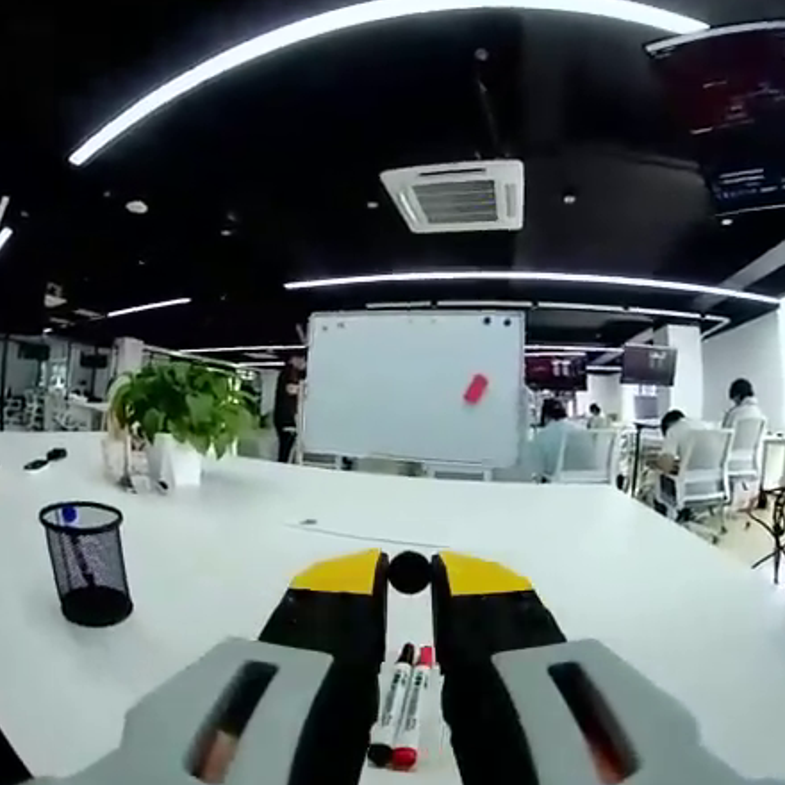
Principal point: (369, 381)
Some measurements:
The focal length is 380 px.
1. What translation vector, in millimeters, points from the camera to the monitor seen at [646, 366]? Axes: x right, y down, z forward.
(2256, -158, 2832)
